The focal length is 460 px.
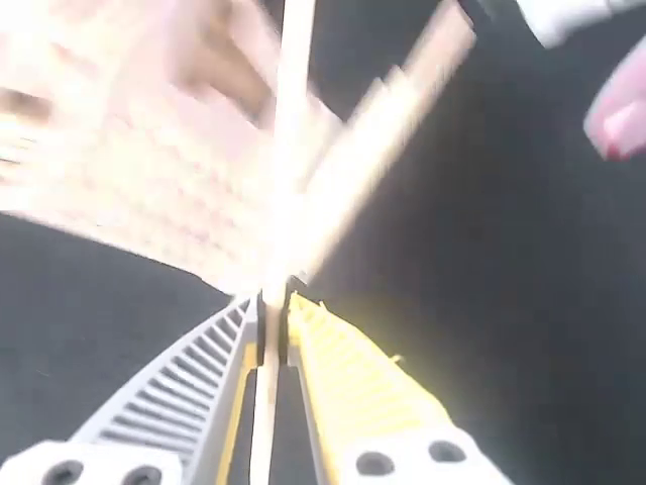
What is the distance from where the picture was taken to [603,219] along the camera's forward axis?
254mm

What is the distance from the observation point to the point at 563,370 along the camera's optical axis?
0.235 m

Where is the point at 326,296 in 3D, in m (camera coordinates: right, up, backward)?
(0.010, -0.040, -0.305)

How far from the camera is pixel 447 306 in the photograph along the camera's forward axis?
0.271 metres

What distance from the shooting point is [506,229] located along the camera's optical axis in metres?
0.275

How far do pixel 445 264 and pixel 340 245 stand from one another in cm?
7.2

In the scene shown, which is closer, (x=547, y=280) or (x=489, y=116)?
(x=547, y=280)

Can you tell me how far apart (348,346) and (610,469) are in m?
0.187

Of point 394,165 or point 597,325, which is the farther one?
point 394,165

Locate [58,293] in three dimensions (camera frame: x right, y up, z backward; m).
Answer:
(-0.206, -0.046, -0.374)

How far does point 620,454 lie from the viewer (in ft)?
0.695

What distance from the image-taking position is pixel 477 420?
0.793 feet

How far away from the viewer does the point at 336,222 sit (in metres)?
0.310

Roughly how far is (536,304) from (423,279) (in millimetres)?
63

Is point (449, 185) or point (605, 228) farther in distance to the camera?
point (449, 185)

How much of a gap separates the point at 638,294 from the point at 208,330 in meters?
0.228

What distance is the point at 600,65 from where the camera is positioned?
0.286m
